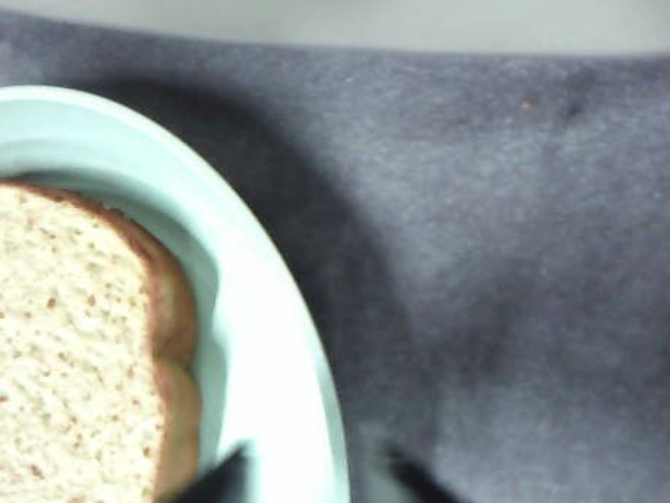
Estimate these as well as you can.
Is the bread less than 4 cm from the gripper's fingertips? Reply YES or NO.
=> NO
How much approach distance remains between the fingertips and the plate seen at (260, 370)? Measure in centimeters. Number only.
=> 3.6
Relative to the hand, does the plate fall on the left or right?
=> left
